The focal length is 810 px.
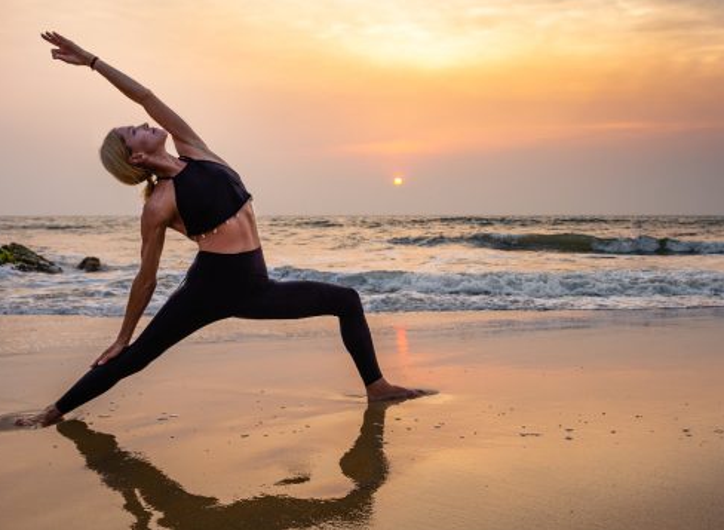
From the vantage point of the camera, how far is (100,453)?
4.01m

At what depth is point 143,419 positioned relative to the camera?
15.5 feet

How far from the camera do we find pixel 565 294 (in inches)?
512

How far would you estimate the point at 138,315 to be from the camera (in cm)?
454

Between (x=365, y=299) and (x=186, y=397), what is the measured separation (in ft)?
22.0

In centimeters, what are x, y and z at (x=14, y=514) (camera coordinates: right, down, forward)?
(-131, 94, 312)

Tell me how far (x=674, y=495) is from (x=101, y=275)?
1752 cm

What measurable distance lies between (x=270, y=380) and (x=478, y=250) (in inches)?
936

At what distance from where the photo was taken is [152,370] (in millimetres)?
6215

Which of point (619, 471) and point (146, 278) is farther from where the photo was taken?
point (146, 278)

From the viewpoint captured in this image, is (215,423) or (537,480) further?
(215,423)

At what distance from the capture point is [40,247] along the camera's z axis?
33426 millimetres

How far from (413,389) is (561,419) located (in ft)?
3.76

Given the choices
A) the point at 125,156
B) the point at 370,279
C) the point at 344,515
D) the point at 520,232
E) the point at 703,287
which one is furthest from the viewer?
the point at 520,232

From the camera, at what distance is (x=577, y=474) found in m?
3.39

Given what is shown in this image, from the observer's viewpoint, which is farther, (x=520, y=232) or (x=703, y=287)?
(x=520, y=232)

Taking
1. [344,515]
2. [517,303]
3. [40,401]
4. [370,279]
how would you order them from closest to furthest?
1. [344,515]
2. [40,401]
3. [517,303]
4. [370,279]

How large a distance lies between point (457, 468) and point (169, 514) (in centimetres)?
122

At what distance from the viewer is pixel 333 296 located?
4980 mm

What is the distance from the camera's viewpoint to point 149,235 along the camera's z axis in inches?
168

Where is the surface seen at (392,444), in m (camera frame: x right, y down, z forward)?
(0.15, 0.88, 4.00)

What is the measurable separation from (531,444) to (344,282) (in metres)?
12.3

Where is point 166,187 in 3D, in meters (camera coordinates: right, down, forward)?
(-1.01, -0.40, 4.26)
